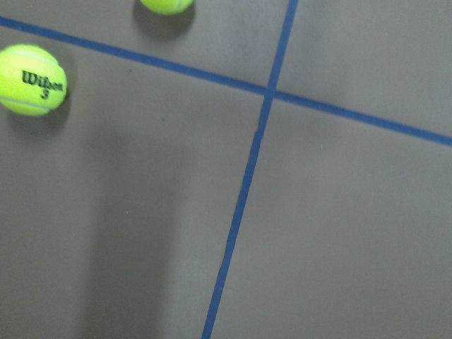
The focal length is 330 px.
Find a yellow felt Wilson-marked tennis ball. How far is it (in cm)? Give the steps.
Position in the image: (33, 82)
Edges: (33, 45), (33, 115)
Span in pixels = 115 − 45 = 70 px
Actual span ≈ 7.1 cm
Depth = focal length × actual span ÷ span in pixels = 330 × 7.1 ÷ 70 = 33.5 cm
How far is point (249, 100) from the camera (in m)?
0.391
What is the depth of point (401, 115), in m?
0.396
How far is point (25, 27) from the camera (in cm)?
38.6
